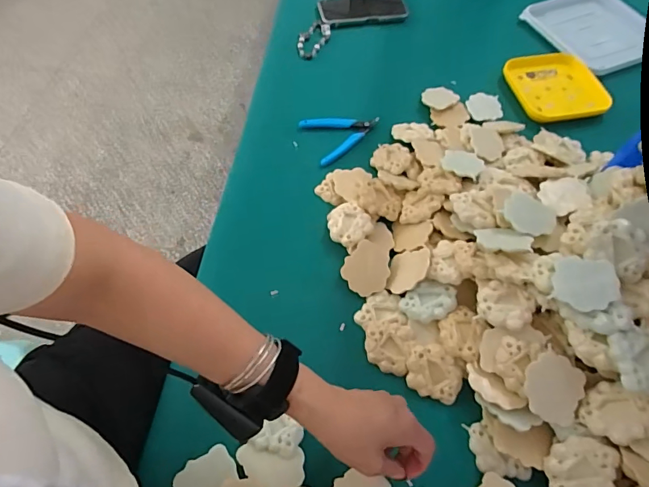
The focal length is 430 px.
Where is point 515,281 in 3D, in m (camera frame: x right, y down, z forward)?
(0.204, 0.041, 0.461)

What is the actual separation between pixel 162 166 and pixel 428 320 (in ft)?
4.345

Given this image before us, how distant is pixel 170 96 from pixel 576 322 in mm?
1734

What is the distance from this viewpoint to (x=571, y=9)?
85.2 centimetres

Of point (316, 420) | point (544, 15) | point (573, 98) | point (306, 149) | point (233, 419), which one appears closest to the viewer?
point (316, 420)

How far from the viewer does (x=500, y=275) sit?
1.534 ft

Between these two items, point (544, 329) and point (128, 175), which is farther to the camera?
point (128, 175)

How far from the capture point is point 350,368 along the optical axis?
19.41 inches

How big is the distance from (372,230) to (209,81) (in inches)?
59.08

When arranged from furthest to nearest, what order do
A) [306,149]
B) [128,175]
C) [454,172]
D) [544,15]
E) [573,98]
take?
[128,175], [544,15], [573,98], [306,149], [454,172]

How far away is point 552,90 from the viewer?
0.731m

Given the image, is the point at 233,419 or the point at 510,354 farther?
the point at 510,354

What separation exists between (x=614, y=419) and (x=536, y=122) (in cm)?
47.6

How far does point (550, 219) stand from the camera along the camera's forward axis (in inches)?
19.98

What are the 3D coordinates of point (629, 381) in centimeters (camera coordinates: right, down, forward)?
(27.3, 12.3, 38.5)

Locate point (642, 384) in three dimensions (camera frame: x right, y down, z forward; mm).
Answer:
(281, 124, 380)

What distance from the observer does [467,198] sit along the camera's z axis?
1.755 feet

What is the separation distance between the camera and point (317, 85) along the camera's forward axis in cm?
73.1

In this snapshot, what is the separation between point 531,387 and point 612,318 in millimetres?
100

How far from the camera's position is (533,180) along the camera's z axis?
1.868 ft

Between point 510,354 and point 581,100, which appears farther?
point 581,100

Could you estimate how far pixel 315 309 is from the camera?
0.525 metres

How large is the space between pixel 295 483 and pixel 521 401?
23.9cm
